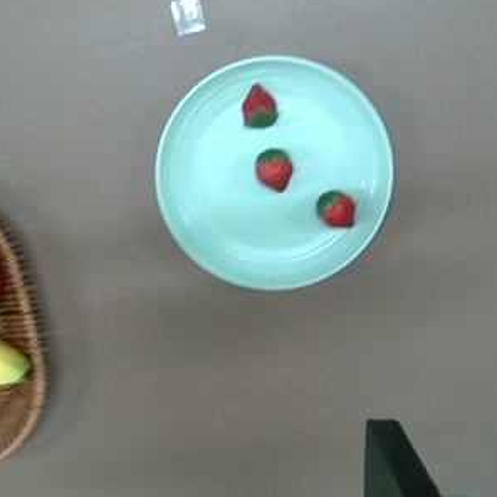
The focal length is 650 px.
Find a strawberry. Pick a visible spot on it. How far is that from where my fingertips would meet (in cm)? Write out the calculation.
Where the fingertips would meet: pixel (176, 433), depth ≈ 16.4 cm
Strawberry: pixel (257, 108), depth ≈ 54.1 cm
Ahead = object depth − fingertip depth = 54.1 − 16.4 = 37.7 cm
Right of the fingertips ≈ 4.4 cm
Down from the fingertips ≈ -12.8 cm
Straight-line distance = √(ahead² + right² + down²) = √(37.7² + 4.4² + (-12.8)²) = 40.1 cm
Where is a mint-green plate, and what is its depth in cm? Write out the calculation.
Position in the image: (254, 237)
Opposite edges: (155, 172), (392, 172)
Apparent size = 392 − 155 = 237 px
True size ≈ 19.8 cm
Distance from the camera = focal length × true size / apparent size = 650 × 19.8 / 237 = 54.3 cm
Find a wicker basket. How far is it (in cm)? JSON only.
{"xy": [7, 410], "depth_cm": 60.9}
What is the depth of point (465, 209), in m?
0.562
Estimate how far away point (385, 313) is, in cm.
58.1
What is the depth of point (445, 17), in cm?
53.9
